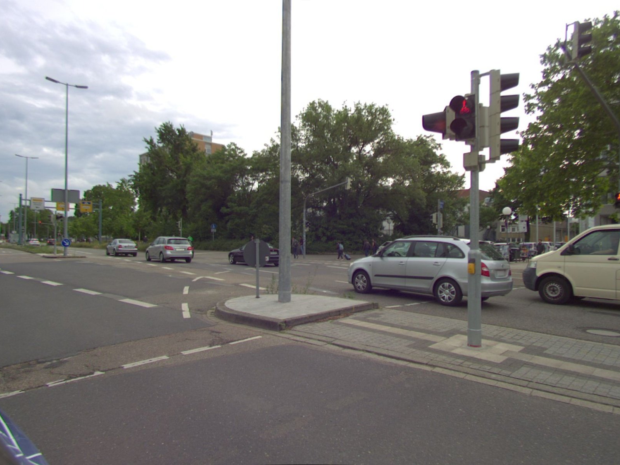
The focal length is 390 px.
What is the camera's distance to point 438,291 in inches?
336

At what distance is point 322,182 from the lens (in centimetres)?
4042

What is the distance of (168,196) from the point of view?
54.6m

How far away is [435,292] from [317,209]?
35574mm

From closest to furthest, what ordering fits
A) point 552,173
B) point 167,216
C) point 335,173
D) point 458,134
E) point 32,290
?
point 458,134
point 32,290
point 552,173
point 335,173
point 167,216

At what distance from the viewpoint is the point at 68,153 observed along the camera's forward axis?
2788cm

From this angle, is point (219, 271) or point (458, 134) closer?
point (458, 134)

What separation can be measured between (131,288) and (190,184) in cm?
3925

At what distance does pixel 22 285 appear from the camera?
1206cm

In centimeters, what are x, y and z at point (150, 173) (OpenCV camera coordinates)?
(-2325, -836, 5605)

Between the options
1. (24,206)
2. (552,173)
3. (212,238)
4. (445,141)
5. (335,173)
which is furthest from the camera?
(24,206)

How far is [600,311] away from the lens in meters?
8.75

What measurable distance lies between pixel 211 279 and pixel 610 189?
1986cm

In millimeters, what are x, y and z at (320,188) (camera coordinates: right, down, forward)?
(1003, -4254, 38355)

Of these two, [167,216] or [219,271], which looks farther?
[167,216]

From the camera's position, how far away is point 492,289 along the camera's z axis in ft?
25.2

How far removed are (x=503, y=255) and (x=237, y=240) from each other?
36.6 metres

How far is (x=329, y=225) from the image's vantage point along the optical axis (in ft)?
129

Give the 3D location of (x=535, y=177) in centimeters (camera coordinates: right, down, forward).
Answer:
(1129, -269, 1943)

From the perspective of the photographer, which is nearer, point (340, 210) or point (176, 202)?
point (340, 210)

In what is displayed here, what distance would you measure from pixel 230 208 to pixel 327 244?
37.1 ft

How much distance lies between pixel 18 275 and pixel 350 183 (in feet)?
66.5

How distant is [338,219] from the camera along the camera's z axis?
136 feet
